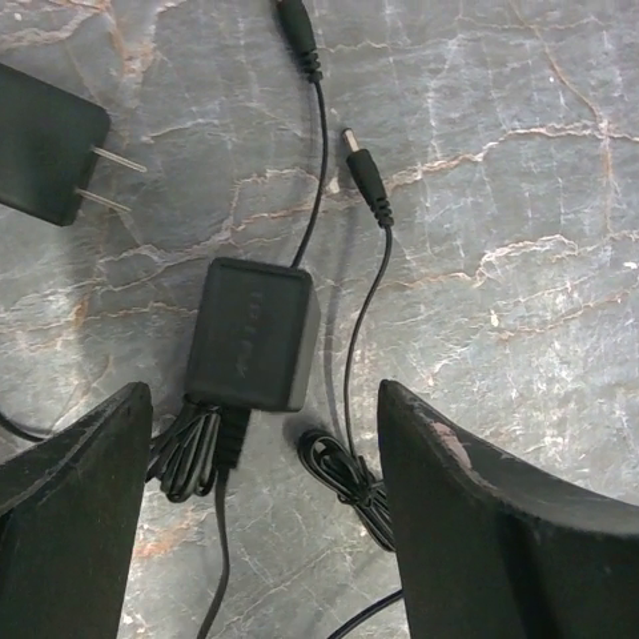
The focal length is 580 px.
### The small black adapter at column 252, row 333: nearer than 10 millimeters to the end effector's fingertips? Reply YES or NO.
NO

